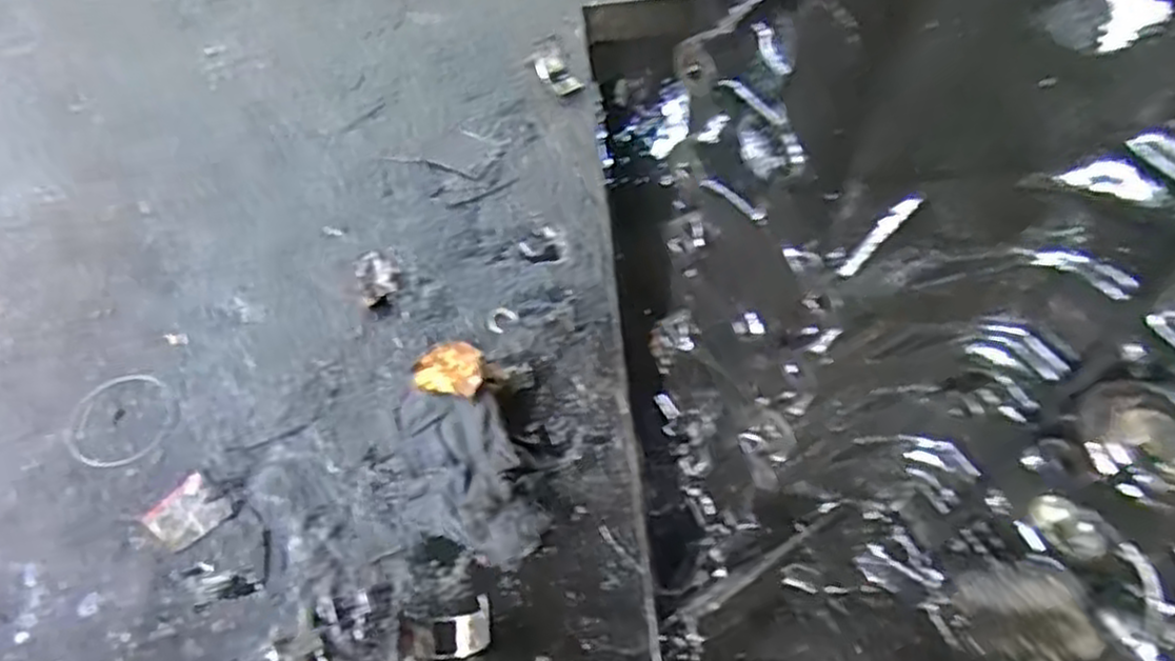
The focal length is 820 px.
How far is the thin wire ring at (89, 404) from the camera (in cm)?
62.6
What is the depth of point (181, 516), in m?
0.58
